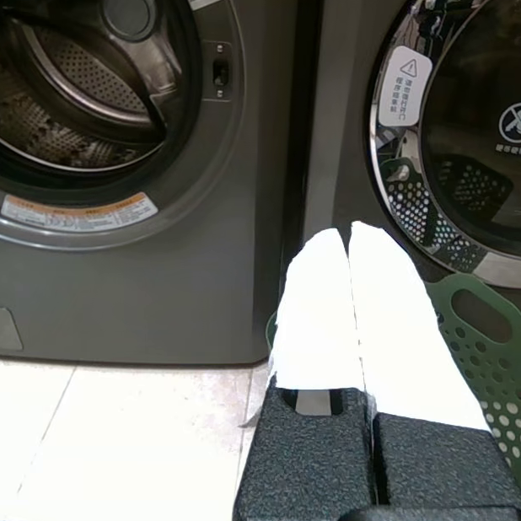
From the image, the width of the white warning sticker at x=410, y=67 is estimated at 52 millimeters.
The image puts the white warning sticker at x=410, y=67 at a depth of 672 millimeters.
From one end to the other, the white warning sticker at x=410, y=67 is roughly 93 millimeters.
